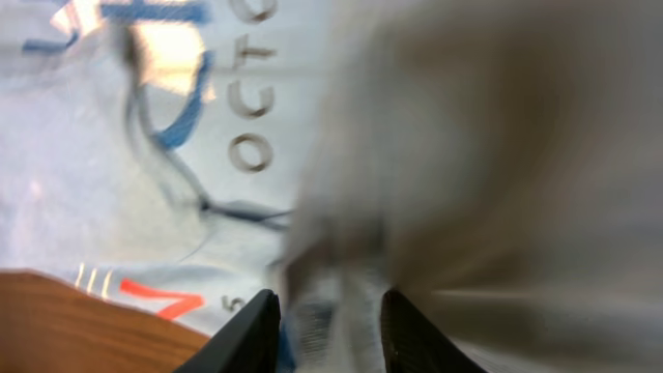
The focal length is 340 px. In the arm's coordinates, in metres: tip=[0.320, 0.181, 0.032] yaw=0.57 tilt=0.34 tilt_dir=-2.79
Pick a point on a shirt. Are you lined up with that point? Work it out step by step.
Shirt: pixel (207, 123)
Spot straight below the gripper: (355, 256)
Gap right in the image: about -0.057 m
Gap up in the image: about 0.044 m
Image right, in the arm's axes = (cos(yaw), sin(yaw)) = (cos(0.57), sin(0.57)) = (0.842, 0.540)
Image up, in the arm's axes = (-sin(yaw), cos(yaw)) = (-0.540, 0.842)
Move = gap right * image right + gap up * image up = -0.057 * (0.842, 0.540) + 0.044 * (-0.540, 0.842) = (-0.072, 0.006) m
New position = tip + move = (0.320, 0.181) + (-0.072, 0.006) = (0.248, 0.187) m
Distance to move = sqrt((-0.072)^2 + 0.006^2) = 0.072 m
Lined up (within 0.02 m)? 0.072 >= 0.02, so no
